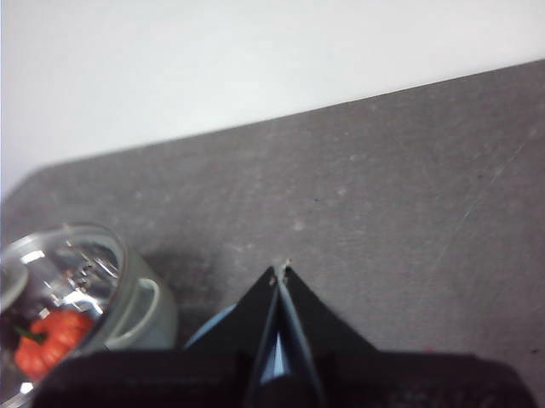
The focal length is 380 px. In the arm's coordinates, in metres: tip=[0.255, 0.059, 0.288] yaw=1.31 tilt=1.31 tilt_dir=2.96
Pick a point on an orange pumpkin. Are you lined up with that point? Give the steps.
Orange pumpkin: pixel (54, 341)
Spot straight below the gripper: below the image
Offset right in the image ≈ -0.276 m
Offset up in the image ≈ 0.130 m
Image right, in the arm's axes = (cos(yaw), sin(yaw)) = (cos(1.31), sin(1.31)) = (0.258, 0.966)
Image up, in the arm's axes = (-sin(yaw), cos(yaw)) = (-0.966, 0.258)
Move = offset right * image right + offset up * image up = -0.276 * (0.258, 0.966) + 0.130 * (-0.966, 0.258) = (-0.197, -0.233) m
Goal = tip + move = (0.255, 0.059) + (-0.197, -0.233) = (0.058, -0.174) m
Length of the move = sqrt((-0.197)^2 + (-0.233)^2) = 0.305 m
Lined up (within 0.02 m)? 0.305 >= 0.02, so no
